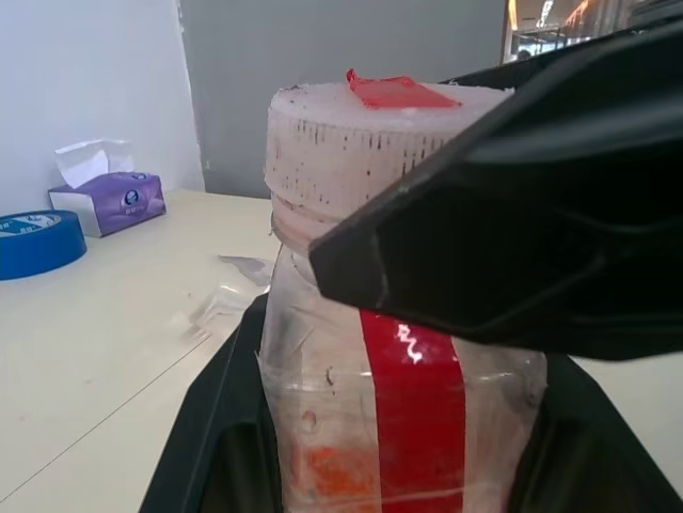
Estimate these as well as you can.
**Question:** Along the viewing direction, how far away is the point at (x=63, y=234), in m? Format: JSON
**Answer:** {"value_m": 0.49}

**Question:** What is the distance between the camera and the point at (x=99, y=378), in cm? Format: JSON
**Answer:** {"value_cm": 30}

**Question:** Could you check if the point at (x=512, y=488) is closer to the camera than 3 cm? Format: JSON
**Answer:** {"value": false}

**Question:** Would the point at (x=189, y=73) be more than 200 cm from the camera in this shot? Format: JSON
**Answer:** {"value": false}

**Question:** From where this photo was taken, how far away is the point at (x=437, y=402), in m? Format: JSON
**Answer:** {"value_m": 0.06}

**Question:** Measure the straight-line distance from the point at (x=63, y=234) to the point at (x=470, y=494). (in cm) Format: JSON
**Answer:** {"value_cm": 55}

